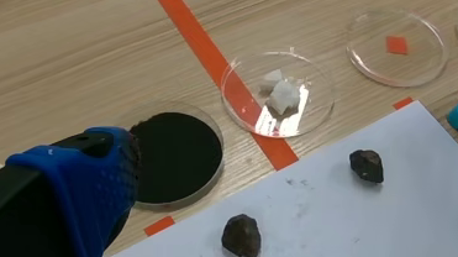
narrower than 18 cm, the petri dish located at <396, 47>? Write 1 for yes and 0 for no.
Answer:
1
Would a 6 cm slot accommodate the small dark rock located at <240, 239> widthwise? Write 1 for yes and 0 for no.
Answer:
1
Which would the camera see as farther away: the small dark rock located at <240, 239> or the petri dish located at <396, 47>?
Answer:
I think the petri dish.
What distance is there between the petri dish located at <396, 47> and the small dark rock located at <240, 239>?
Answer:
It comes to 23.6 cm.
